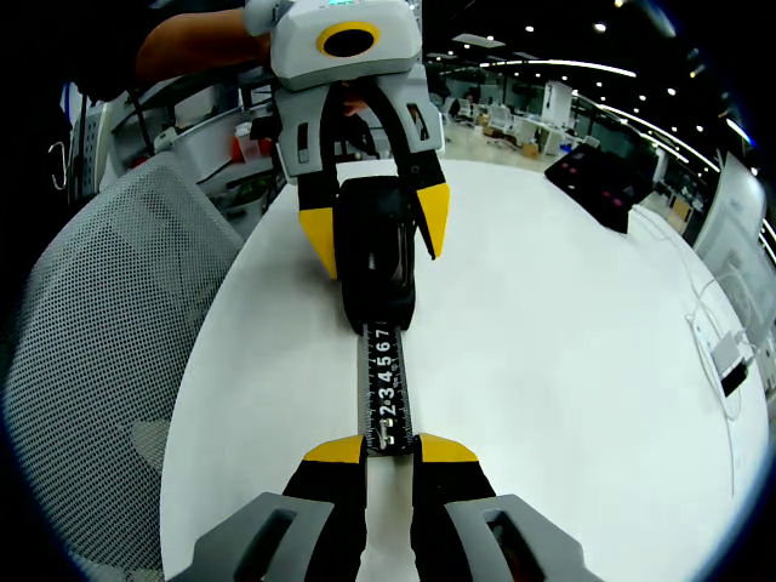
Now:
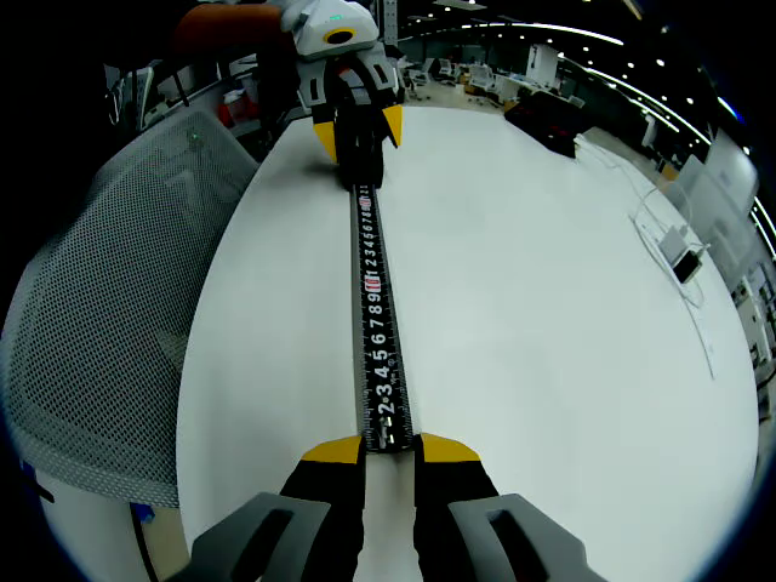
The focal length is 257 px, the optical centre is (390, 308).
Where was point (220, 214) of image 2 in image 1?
[187, 322]
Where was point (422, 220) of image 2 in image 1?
[466, 407]
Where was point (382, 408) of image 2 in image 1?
moved
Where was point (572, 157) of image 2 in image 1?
[624, 232]
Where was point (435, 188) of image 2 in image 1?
[485, 330]
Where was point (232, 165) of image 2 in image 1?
[207, 244]
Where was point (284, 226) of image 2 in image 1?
[257, 390]
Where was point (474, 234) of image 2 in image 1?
[537, 429]
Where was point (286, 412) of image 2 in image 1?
out of view
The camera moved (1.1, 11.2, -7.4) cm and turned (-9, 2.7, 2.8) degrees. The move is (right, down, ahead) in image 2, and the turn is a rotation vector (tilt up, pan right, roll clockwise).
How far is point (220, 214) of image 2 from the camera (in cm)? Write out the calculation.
In image 1: (187, 322)
Lens distortion: too large to triangulate
Depth by eye ≈ 25.4 cm
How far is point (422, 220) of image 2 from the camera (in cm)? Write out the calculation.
In image 1: (466, 407)
Lens distortion: too large to triangulate
Depth by eye ≈ 21.9 cm
